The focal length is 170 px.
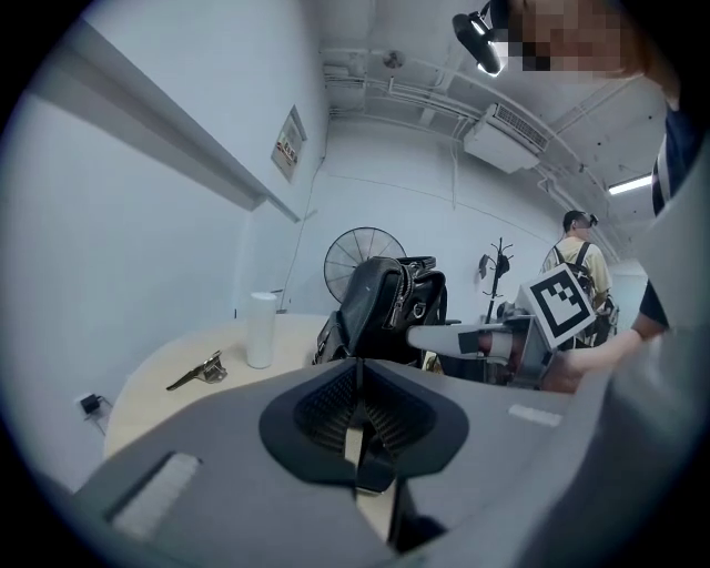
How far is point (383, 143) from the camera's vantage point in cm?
170.3

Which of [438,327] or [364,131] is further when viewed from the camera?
[364,131]

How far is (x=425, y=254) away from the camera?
180.8 centimetres

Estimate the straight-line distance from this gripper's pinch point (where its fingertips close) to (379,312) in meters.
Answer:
0.125

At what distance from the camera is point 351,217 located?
176.6 centimetres

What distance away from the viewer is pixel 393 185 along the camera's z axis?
1.755 metres

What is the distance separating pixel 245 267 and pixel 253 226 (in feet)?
1.020

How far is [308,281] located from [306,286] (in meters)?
0.066

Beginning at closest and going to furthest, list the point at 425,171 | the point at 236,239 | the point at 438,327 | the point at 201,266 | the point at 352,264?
the point at 438,327, the point at 201,266, the point at 236,239, the point at 352,264, the point at 425,171

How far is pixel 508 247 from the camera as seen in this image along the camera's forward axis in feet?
5.946

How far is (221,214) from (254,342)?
2.917 feet

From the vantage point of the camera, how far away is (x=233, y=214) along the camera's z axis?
88.0 cm

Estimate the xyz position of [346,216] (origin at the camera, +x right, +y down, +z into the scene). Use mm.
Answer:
(-116, -709, 1763)

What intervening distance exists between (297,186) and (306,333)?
1.396 metres

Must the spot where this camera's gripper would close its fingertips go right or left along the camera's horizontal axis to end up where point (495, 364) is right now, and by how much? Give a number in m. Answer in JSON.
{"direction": "right", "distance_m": 0.139}

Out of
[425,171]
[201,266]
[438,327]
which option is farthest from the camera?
[425,171]

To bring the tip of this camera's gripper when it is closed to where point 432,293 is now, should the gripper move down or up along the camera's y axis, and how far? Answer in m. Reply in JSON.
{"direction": "up", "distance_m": 0.035}

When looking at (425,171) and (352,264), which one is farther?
(425,171)

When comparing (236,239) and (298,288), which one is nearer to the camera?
(236,239)

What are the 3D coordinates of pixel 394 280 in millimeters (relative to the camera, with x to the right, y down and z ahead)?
(52, -2, 230)

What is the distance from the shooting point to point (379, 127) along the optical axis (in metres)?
1.669

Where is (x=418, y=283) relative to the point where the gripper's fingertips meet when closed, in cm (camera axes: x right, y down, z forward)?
(8.1, -5.0, 12.3)

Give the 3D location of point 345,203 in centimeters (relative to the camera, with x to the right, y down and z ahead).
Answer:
(-13.0, -86.5, 175.4)

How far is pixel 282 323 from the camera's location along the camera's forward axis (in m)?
0.650

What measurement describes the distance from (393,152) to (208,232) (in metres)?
2.064

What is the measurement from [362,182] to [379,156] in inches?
16.52

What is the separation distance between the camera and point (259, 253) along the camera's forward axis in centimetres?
119.9
